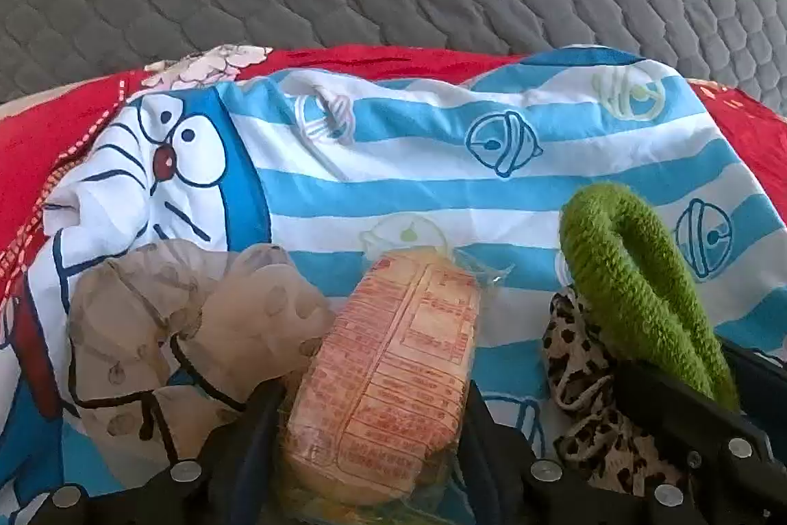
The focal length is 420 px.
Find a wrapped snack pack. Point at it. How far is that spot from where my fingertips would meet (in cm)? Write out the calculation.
Where the fingertips would meet: pixel (370, 389), depth ~ 13.1 cm
Wrapped snack pack: pixel (388, 386), depth ~ 9.9 cm
Forward = object depth - fingertip depth = 9.9 - 13.1 = -3.2 cm
Right of the fingertips ~ 0.4 cm
Down from the fingertips ~ -0.9 cm
Total distance = sqrt(forward**2 + right**2 + down**2) = sqrt((-3.2)**2 + 0.4**2 + (-0.9)**2) = 3.3 cm
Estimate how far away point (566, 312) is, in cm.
12.8
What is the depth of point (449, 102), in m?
0.184
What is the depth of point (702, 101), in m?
0.267
